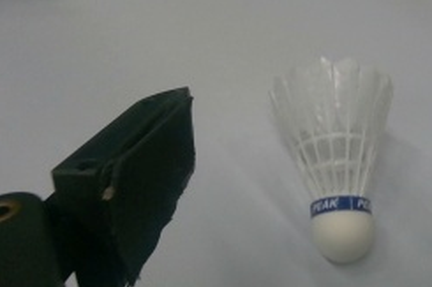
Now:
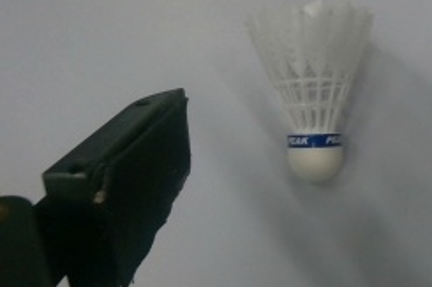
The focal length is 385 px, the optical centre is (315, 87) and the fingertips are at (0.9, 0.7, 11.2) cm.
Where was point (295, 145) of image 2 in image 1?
[321, 210]
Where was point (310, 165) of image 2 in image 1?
[338, 236]
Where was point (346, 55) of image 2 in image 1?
[373, 115]
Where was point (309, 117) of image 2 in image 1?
[337, 178]
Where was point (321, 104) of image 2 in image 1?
[350, 164]
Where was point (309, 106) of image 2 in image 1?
[337, 166]
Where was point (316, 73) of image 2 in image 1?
[345, 127]
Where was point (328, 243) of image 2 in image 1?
out of view
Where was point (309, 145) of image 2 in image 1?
[338, 208]
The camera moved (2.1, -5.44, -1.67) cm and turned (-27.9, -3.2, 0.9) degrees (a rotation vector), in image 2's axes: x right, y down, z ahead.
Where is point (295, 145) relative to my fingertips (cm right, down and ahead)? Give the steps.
Match in image 1: (321, 210)
Lens distortion: small
Corrected for the turn = (321, 210) rotated by (27.9, 3.2, -0.9) degrees = (343, 18)
Shift in y = 18 - 145 = -127 px
Pixels from centre = 18 - 87 = -69 px
Depth = (focal length * move down - pixels from centre * move ahead) / shift = (385 * (-5.44) - (-69) * (-1.67)) / (-127) = (-2094.4 - 115.23) / (-127) = -2209.63 / (-127) = 17.4 cm
Right of the camera = (x - centre x) * depth / focal length = (295 - 315) * 17.4 / 385 = -0.9 cm
Down from the camera = (y - centre y) * depth / focal length = (145 - 87) * 17.4 / 385 = 2.6 cm
Offset = (right, down, depth) - fingertips = (-0.9, 2.6, 17.4) - (0.9, 0.7, 11.2) = (-1.8, 1.9, 6.2) cm
Would the fingertips close on that exact spot? no
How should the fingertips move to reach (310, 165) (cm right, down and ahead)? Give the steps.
Match in image 1: (338, 236)
Lens distortion: small
Corrected for the turn = (338, 236) rotated by (27.9, 3.2, -0.9) degrees = (359, 41)
Shift in y = 41 - 165 = -124 px
Pixels from centre = 41 - 87 = -46 px
Depth = (focal length * move down - pixels from centre * move ahead) / shift = (385 * (-5.44) - (-46) * (-1.67)) / (-124) = (-2094.4 - 76.82) / (-124) = -2171.22 / (-124) = 17.5 cm
Right of the camera = (x - centre x) * depth / focal length = (310 - 315) * 17.5 / 385 = -0.2 cm
Down from the camera = (y - centre y) * depth / focal length = (165 - 87) * 17.5 / 385 = 3.5 cm
Offset = (right, down, depth) - fingertips = (-0.2, 3.5, 17.5) - (0.9, 0.7, 11.2) = (-1.1, 2.8, 6.3) cm
Would the fingertips close on that exact spot? no
